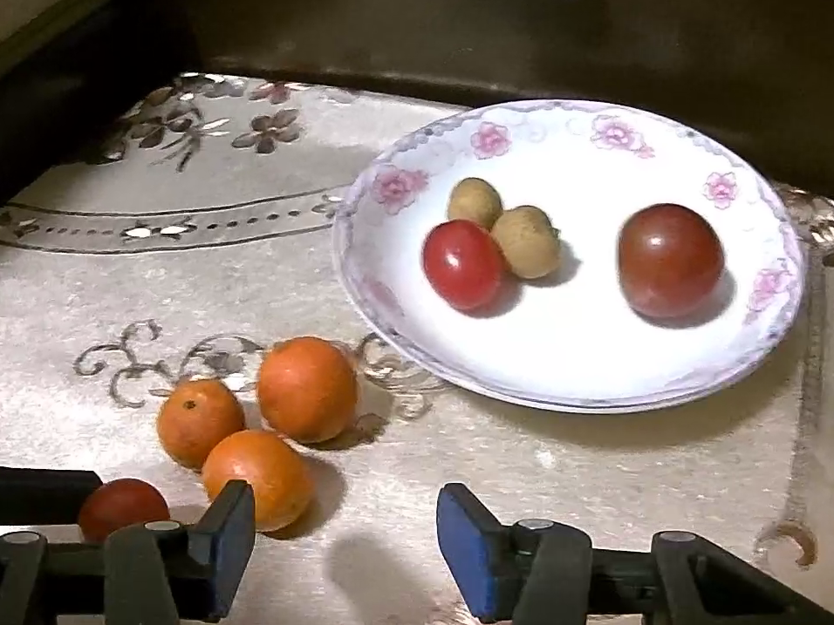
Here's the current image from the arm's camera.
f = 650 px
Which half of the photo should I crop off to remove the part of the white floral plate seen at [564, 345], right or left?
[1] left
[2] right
[2]
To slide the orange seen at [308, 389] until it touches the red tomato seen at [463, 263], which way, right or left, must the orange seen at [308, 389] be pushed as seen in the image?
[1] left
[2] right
[2]
